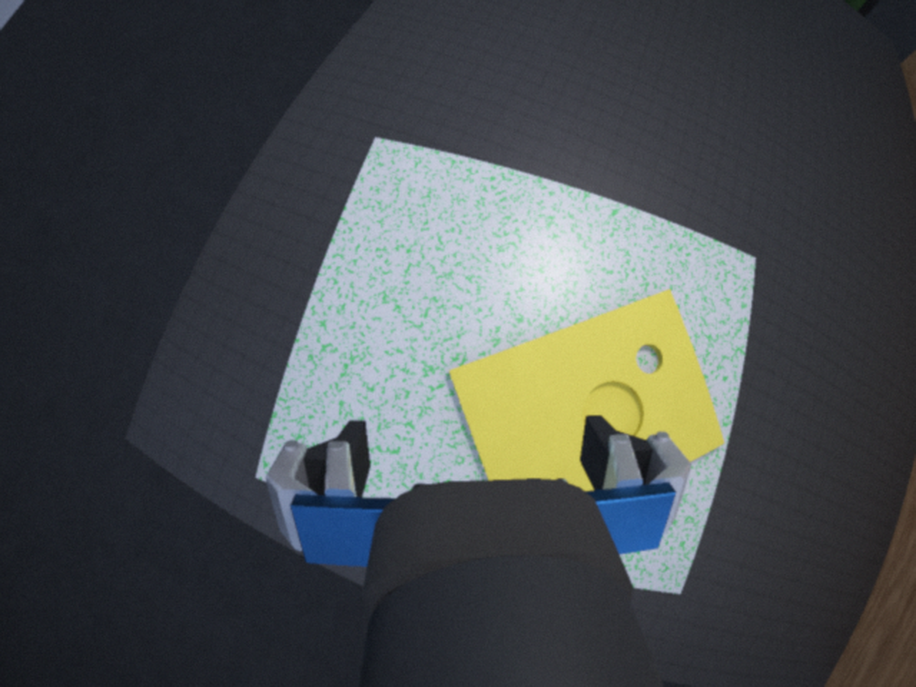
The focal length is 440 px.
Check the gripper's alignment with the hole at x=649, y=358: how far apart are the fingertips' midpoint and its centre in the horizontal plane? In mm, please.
155

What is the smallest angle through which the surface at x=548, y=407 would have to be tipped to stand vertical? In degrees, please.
90

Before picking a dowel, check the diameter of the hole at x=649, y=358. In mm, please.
24

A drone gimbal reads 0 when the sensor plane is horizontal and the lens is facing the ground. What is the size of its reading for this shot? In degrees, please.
9

